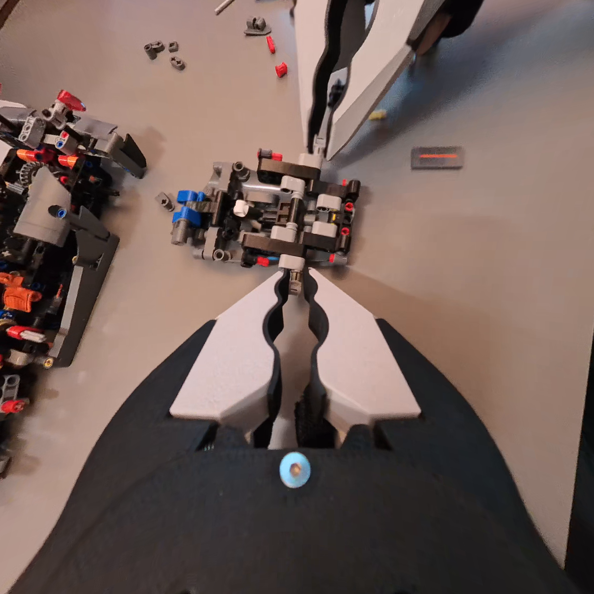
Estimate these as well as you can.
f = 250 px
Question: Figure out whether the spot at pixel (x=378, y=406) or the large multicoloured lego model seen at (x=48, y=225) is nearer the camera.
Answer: spot at pixel (x=378, y=406)

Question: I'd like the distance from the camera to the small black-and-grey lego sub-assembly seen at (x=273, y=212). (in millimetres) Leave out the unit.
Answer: 164

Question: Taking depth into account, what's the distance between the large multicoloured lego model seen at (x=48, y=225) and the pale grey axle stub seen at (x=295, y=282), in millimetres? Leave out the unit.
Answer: 157

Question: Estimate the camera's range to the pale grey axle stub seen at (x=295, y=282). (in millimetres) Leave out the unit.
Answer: 148

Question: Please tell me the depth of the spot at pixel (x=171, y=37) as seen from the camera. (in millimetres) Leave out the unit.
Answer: 236

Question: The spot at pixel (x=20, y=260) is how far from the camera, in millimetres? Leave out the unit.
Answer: 167

